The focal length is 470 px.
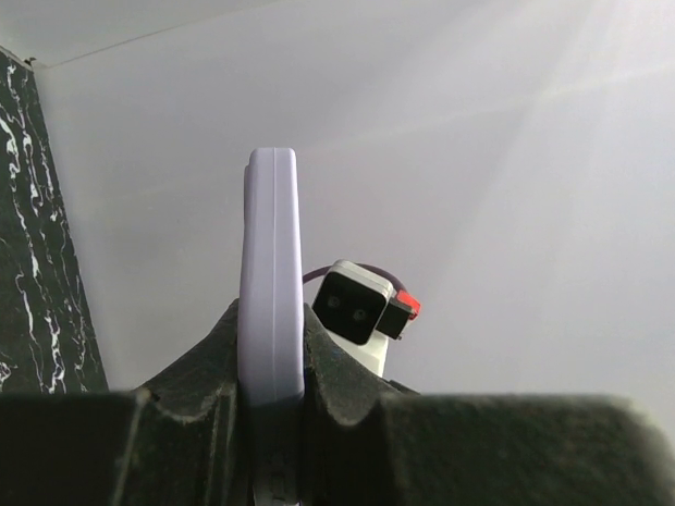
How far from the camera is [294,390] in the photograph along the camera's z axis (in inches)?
3.41

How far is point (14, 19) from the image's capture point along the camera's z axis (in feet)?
1.874

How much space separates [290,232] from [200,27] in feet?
2.394

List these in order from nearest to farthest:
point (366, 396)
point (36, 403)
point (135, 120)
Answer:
point (36, 403) → point (366, 396) → point (135, 120)

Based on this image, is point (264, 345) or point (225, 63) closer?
point (264, 345)

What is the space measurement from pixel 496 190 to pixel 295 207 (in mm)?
654

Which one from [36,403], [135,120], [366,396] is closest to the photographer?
[36,403]

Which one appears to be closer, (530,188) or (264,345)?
(264,345)

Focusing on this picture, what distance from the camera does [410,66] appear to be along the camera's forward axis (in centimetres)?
71.4

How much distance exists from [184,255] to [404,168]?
35.8cm

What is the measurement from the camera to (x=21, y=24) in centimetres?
58.8

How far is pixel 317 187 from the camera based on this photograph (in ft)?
2.345

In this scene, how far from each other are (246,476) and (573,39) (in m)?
0.799

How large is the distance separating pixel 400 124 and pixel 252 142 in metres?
0.223

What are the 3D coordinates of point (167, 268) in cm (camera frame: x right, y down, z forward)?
(-26.6, 2.4, 70.7)

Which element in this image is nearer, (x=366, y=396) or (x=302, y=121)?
(x=366, y=396)

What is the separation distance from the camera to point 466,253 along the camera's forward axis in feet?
2.346

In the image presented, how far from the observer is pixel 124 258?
2.303 ft

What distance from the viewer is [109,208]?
70.1 centimetres

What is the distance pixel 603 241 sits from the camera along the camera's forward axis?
2.346 feet

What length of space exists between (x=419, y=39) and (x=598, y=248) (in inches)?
15.64

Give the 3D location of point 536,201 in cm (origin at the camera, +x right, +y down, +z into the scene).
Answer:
(28.3, -7.4, 71.4)

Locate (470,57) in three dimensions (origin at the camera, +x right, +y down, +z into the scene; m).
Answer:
(0.193, -0.287, 0.716)
